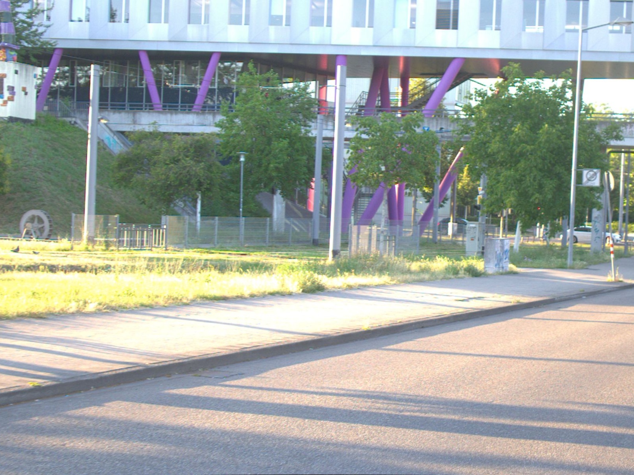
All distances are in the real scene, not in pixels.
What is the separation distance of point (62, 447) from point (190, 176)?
5059 centimetres

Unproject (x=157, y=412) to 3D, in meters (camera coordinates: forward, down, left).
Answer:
(10.68, 1.37, 1.26)

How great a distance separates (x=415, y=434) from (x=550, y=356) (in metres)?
6.55

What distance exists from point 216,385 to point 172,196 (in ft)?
163

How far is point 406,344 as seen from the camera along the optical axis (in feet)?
56.9

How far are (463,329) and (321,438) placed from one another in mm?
10797

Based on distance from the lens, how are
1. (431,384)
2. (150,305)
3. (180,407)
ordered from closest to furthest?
(180,407) → (431,384) → (150,305)

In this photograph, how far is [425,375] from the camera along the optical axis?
1376cm

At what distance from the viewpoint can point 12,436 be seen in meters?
9.39

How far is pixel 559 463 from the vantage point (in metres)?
8.69

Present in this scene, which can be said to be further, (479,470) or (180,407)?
(180,407)

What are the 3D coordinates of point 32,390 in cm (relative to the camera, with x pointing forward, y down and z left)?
(1137, 127, 238)

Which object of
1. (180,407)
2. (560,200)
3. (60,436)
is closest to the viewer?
(60,436)

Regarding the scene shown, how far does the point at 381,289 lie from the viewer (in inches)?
1048

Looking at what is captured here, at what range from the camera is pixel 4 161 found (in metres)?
60.9

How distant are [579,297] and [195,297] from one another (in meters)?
11.6

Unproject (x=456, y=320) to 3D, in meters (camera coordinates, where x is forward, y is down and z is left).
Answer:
(21.95, 1.33, -2.26)

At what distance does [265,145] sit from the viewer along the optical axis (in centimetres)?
6657

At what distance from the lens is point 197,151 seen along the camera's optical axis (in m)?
60.1

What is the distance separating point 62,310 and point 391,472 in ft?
33.6

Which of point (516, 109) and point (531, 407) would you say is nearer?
point (531, 407)

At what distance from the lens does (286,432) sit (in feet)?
31.9

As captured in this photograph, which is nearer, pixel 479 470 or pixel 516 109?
pixel 479 470
